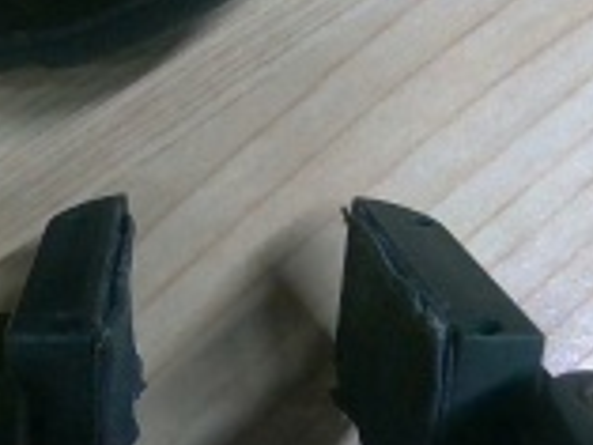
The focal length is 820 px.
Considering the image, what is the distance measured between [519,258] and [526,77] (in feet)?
0.099

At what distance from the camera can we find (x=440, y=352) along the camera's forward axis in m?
0.072

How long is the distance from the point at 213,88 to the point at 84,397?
6.6 cm

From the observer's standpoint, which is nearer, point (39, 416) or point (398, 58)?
point (39, 416)

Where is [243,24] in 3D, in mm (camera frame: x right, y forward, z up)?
(-9, 129, 31)

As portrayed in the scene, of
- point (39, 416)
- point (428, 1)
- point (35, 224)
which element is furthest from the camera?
point (428, 1)

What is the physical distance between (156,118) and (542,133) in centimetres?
5.8

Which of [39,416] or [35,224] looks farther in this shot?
[35,224]

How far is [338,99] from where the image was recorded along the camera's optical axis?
0.416 feet

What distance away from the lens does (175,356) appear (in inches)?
4.26

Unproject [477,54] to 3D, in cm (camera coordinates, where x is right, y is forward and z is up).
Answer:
(2.7, 13.4, 2.6)

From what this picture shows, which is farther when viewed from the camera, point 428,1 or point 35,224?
point 428,1

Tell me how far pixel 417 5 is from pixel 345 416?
67 mm

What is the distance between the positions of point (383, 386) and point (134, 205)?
0.048 m

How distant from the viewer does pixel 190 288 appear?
112 millimetres

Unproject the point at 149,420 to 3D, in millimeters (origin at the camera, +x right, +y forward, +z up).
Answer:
(-19, 105, -26)

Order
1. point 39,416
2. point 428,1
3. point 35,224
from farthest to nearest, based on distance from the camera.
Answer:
point 428,1 > point 35,224 > point 39,416

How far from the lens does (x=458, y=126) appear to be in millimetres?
128

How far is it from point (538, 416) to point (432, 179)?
0.057m

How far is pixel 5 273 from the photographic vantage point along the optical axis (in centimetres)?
10.9

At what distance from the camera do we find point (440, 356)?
0.072m

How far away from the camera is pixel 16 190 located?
0.113 m

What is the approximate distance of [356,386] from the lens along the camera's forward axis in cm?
9.7
